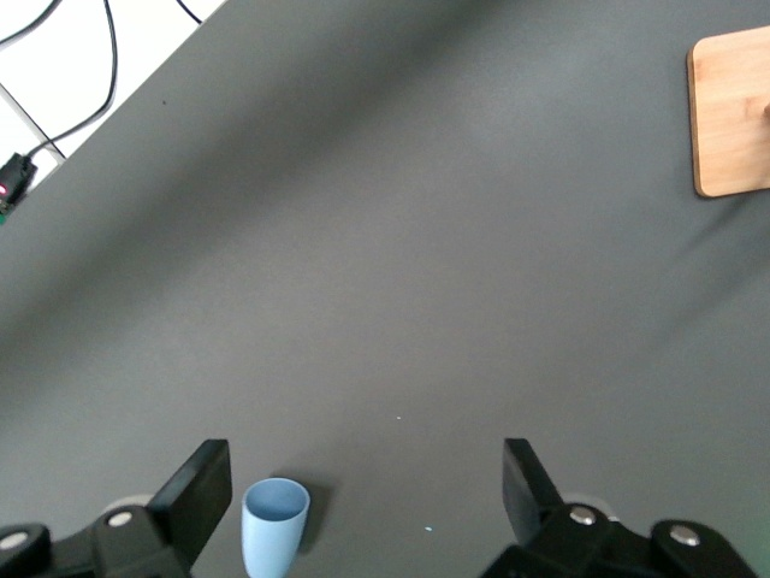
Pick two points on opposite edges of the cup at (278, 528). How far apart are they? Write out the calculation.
True size ≈ 7.3 cm
Edges: (241, 528), (304, 528)
Size in the image = 304 - 241 = 63 px
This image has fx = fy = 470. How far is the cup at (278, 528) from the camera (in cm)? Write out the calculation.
Depth = focal length × true size / size in the image = 470 × 7.3 / 63 = 54.5 cm
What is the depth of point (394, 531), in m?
0.601
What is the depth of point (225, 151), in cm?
53.8
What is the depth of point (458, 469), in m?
0.579
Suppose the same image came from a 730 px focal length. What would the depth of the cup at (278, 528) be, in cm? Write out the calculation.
Depth = focal length × true size / size in the image = 730 × 7.3 / 63 = 84.6 cm
